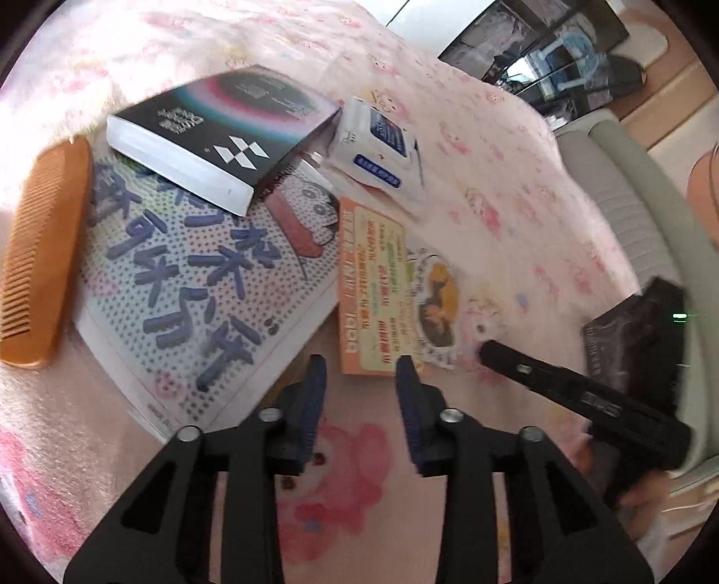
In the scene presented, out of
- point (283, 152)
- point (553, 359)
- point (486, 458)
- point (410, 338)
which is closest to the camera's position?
point (486, 458)

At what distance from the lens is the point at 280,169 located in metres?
0.14

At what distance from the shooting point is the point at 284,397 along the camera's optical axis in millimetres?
92

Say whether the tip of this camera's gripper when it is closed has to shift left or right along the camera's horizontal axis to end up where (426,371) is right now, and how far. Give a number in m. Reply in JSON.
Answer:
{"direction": "right", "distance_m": 0.042}

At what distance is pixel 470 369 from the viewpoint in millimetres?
184

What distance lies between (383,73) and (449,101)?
0.29 meters

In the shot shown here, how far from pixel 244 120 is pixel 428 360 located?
0.18 metres

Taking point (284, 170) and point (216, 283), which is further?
point (284, 170)

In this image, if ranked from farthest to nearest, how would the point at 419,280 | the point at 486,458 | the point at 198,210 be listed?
1. the point at 419,280
2. the point at 198,210
3. the point at 486,458

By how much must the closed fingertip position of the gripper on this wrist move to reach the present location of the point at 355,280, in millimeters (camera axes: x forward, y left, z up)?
(19, 1, 41)

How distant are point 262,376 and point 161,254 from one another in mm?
67

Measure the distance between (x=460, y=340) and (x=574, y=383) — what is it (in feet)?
0.32

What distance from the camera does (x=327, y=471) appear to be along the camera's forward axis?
4.22 inches

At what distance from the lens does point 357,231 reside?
16.5cm

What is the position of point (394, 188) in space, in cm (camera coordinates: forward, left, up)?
(21.7, -3.1, 8.7)

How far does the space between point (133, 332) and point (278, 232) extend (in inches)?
3.33

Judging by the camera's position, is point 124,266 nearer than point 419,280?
Yes

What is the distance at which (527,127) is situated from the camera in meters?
0.77

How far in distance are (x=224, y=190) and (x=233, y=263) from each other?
3.5cm

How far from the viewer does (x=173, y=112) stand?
0.10 m

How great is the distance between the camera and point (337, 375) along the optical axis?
13.2cm

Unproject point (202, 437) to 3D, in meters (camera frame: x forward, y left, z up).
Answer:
(0.065, 0.046, -0.043)

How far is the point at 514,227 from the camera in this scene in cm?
37.3

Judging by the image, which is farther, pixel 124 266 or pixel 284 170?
pixel 284 170

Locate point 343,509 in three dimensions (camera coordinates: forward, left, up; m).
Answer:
(0.101, 0.007, -0.103)

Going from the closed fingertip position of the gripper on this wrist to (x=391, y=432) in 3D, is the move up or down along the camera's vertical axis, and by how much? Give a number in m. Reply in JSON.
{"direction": "down", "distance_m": 0.040}

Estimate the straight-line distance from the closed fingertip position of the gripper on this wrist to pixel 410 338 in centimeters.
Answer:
4.1
